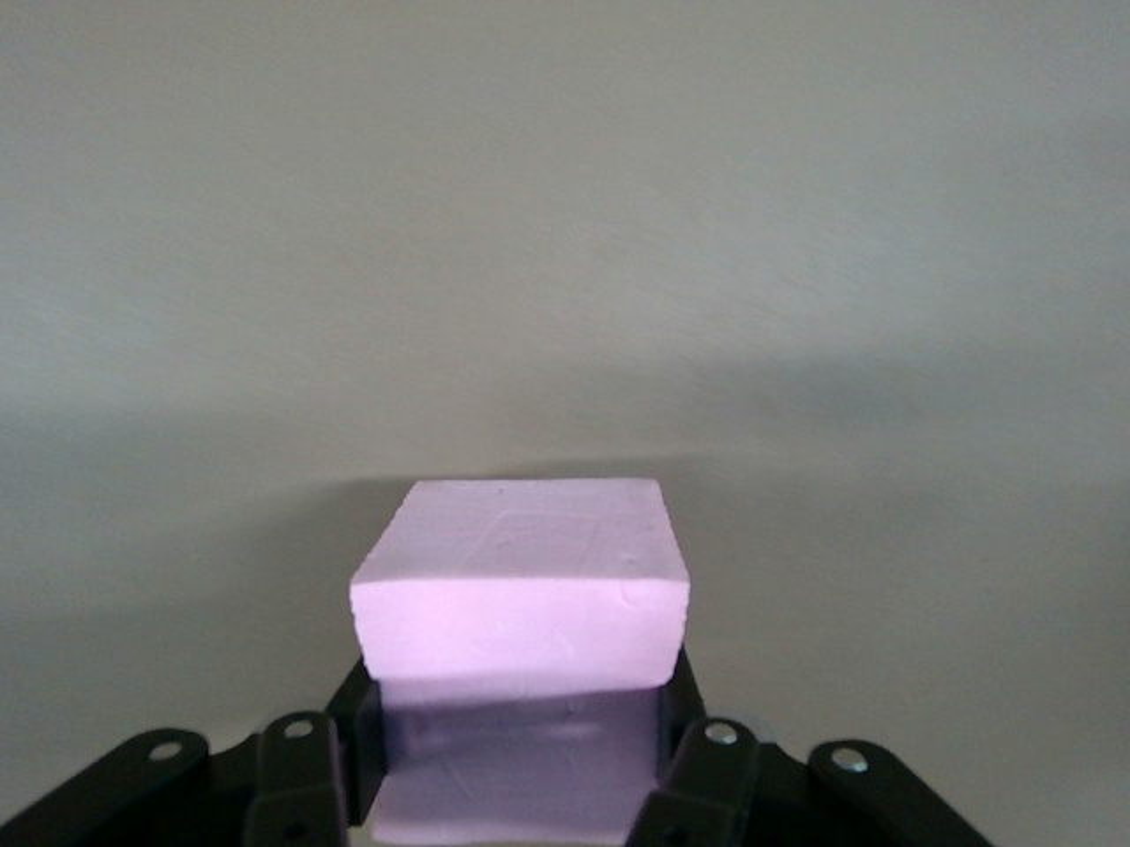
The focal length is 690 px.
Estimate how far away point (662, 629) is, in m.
0.131
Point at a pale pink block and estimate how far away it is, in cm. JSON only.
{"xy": [504, 590], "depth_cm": 12.8}
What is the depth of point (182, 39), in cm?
20.8
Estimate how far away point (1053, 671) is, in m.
0.295
